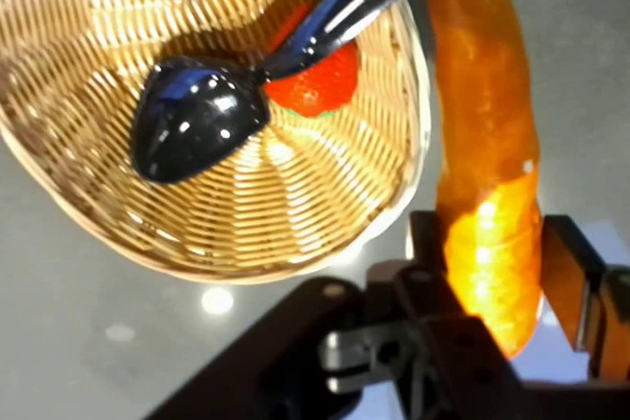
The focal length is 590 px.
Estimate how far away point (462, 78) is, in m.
0.15
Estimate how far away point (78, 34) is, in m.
0.25
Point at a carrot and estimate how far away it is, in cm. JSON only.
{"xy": [489, 214], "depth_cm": 15.1}
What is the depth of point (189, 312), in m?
0.51
